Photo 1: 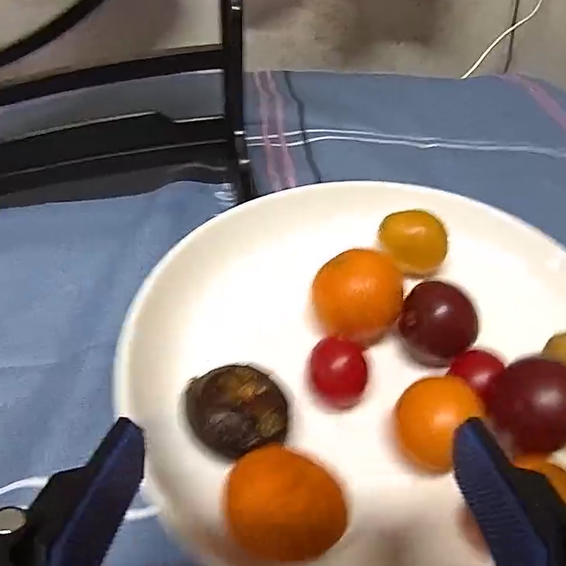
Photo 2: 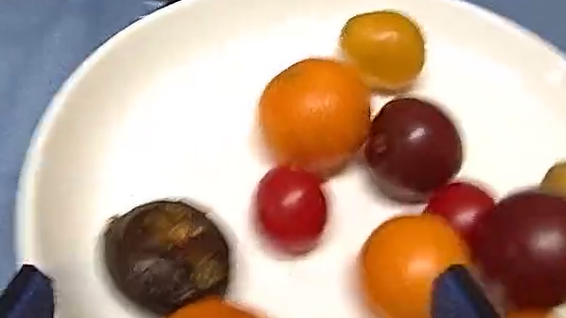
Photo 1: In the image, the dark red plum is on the right.
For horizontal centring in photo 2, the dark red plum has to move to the left.
